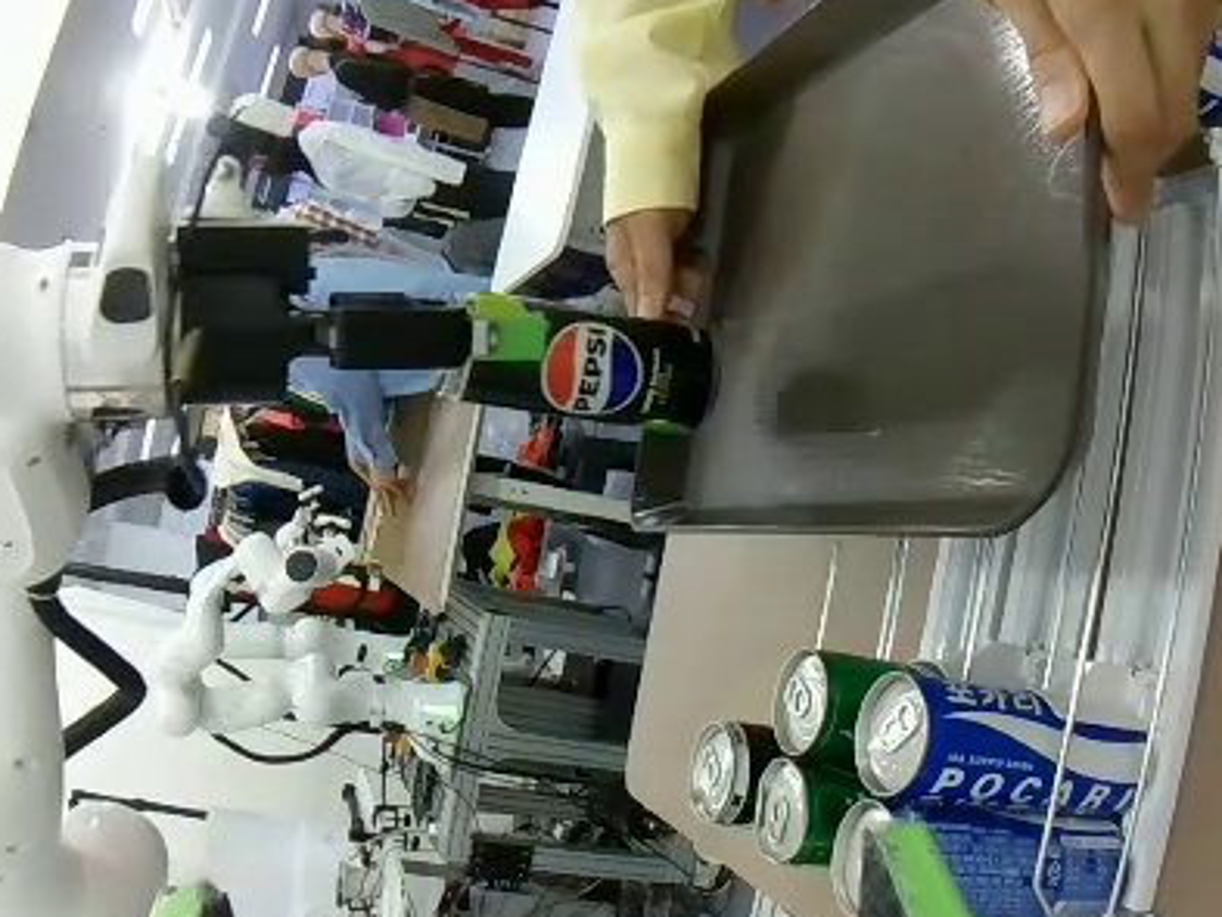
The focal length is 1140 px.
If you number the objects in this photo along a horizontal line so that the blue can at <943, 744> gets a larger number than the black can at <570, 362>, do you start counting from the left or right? left
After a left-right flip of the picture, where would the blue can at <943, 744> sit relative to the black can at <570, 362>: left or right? left
